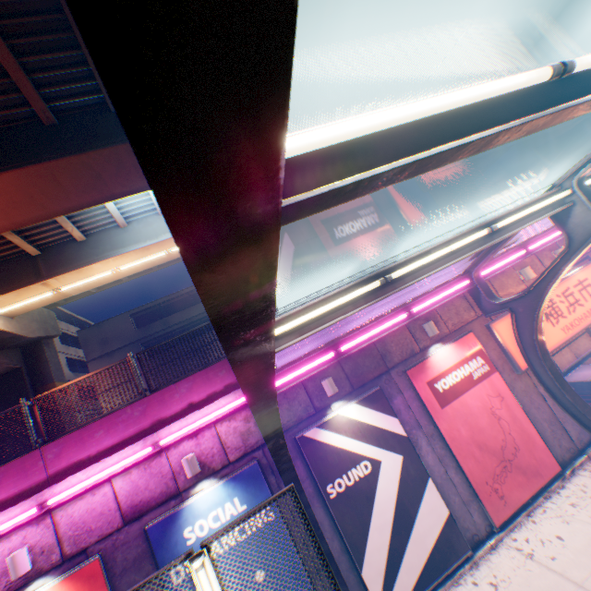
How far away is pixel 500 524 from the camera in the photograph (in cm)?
764

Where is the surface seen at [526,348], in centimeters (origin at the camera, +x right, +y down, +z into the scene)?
(626, 144, 800)

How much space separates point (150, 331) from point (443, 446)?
26.1m

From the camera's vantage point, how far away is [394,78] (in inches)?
448

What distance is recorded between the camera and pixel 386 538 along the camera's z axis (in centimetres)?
699

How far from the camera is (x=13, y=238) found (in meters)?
11.1

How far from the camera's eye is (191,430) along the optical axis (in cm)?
698

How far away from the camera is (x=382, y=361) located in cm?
845

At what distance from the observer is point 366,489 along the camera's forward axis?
7.25 meters

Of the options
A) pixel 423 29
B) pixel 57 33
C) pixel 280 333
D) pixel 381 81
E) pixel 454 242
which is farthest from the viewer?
pixel 423 29

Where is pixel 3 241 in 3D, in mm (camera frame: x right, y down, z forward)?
(-11166, -2064, 11289)

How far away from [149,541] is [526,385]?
10808 mm

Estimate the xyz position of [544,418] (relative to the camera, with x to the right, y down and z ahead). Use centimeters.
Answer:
(737, 365, 875)

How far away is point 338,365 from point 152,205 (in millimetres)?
11138

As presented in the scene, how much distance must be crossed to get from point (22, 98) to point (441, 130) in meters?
10.9

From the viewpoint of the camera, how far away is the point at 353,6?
985cm

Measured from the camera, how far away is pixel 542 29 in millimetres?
14305

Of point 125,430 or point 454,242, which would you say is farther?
point 125,430

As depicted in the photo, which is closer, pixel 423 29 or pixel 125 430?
pixel 125 430

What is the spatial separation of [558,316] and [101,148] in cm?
1494

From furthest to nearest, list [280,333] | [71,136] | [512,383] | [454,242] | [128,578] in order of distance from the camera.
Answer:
[512,383] → [71,136] → [128,578] → [454,242] → [280,333]

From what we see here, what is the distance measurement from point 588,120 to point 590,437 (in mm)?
30387

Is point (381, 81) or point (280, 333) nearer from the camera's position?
point (280, 333)
